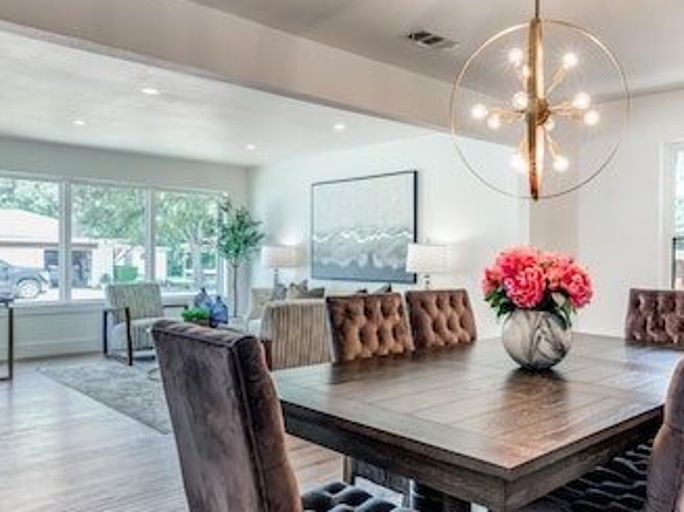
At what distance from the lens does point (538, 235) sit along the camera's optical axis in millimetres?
4866

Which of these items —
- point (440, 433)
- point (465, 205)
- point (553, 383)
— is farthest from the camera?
point (465, 205)

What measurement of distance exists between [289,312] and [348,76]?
84.9 inches

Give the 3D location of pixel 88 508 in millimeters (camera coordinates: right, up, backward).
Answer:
(-1228, -1254, -3175)

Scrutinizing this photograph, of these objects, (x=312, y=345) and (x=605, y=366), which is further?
(x=312, y=345)

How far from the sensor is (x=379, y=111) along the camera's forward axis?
3.97m

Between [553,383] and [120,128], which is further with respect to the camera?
[120,128]

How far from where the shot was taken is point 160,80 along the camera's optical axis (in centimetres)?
464

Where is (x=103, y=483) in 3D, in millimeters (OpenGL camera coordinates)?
(-1278, -1249, -3498)

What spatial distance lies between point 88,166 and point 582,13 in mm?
6546

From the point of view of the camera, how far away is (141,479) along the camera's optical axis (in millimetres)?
3543

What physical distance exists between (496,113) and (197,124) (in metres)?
4.32

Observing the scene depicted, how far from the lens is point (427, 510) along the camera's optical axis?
206 cm

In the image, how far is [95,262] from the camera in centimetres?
812

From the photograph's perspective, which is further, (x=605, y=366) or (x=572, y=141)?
(x=572, y=141)

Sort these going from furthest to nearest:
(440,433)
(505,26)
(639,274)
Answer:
1. (639,274)
2. (505,26)
3. (440,433)

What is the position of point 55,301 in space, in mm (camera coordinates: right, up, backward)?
(-3392, -552, -7774)

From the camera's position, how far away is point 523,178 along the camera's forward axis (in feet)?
15.9

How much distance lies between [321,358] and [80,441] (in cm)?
199

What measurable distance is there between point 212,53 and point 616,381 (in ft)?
8.16

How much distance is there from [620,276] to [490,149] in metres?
1.70

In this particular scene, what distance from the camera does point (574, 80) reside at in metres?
4.24

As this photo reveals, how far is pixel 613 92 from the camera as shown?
4496mm
